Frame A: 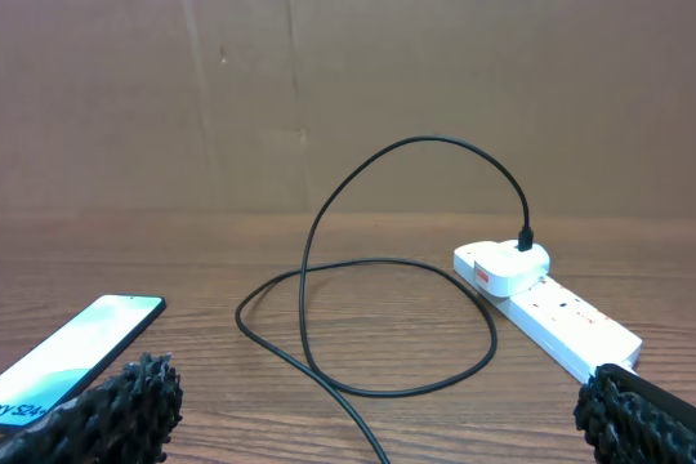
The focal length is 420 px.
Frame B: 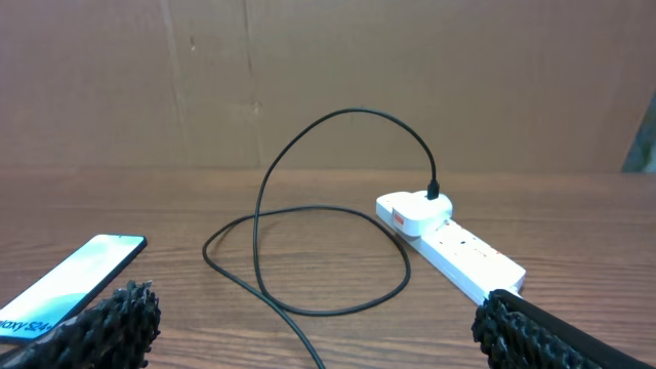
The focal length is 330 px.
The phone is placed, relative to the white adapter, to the left in this shot.
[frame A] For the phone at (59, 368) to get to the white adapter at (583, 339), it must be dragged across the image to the right.
